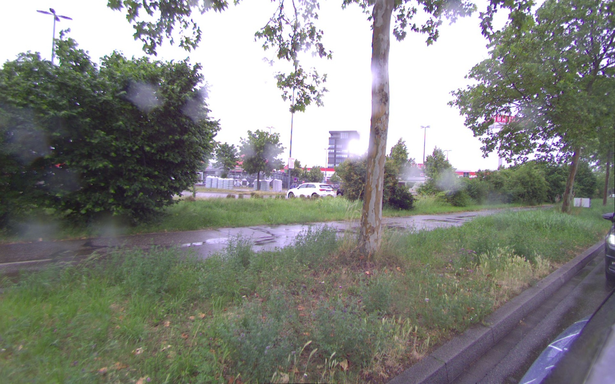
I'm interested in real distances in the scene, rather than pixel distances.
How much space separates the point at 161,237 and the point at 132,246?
44.5 inches

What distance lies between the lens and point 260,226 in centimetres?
1035

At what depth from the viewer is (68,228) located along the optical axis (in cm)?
774

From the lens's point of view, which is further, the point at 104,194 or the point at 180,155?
the point at 180,155

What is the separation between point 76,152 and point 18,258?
304 centimetres

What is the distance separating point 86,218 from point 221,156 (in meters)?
49.6

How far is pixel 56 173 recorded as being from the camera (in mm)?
8216

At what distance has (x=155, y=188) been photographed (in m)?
8.65

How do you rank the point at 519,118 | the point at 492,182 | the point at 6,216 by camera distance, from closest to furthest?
1. the point at 6,216
2. the point at 519,118
3. the point at 492,182

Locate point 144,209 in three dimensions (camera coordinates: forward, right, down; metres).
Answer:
(9.30, -4.63, 0.58)

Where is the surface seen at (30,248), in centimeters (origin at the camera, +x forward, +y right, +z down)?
(616, -528, 113)

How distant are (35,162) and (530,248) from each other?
470 inches

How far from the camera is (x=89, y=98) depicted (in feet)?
24.9

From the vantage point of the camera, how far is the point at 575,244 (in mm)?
7914

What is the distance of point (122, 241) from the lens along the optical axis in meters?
7.27

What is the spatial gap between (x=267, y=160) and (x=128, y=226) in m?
29.8

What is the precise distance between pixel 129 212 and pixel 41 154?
245 cm

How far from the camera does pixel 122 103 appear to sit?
793cm

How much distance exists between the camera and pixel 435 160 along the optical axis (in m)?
38.3

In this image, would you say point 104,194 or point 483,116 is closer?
point 104,194

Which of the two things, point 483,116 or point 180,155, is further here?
point 483,116

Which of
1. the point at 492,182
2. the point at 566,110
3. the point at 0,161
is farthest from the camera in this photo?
the point at 492,182

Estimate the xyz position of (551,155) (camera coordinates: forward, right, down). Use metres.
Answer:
(17.39, 13.54, -1.74)
